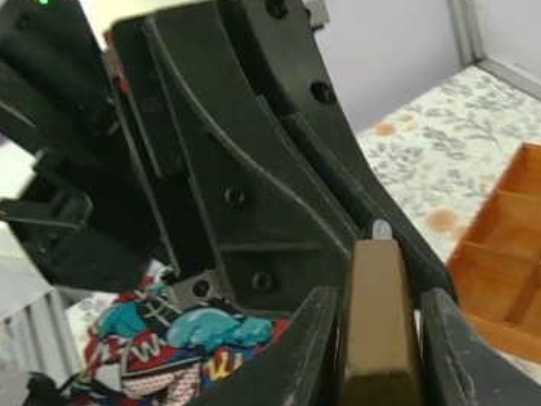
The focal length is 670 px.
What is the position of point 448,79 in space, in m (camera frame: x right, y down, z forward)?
(0.280, -0.195, 1.020)

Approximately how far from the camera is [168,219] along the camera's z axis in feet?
0.765

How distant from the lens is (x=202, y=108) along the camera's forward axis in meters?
0.199

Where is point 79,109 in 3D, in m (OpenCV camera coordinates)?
(-0.075, -0.037, 0.285)

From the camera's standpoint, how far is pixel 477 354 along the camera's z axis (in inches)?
3.81

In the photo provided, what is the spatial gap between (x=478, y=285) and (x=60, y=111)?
540mm

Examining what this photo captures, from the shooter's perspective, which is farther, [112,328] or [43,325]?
[43,325]

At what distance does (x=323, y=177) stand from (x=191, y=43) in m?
0.057

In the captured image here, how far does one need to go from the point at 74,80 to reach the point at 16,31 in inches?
1.05

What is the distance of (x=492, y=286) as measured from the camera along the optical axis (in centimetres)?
69.9

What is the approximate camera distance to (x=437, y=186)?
0.853 meters

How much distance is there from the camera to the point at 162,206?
0.232 m

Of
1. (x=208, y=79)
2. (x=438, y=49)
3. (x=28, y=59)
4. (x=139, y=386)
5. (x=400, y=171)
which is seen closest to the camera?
(x=208, y=79)

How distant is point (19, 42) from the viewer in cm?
27.5

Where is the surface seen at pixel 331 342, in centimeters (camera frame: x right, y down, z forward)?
(1.1, 2.4, 11.4)

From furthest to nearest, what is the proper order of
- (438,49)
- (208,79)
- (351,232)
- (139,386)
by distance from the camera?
1. (438,49)
2. (139,386)
3. (208,79)
4. (351,232)

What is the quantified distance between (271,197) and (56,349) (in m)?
0.762

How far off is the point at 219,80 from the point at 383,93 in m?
0.876

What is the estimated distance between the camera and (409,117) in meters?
0.983

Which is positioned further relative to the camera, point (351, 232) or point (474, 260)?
point (474, 260)

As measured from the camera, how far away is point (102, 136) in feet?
0.991

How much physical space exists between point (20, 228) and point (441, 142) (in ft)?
2.234
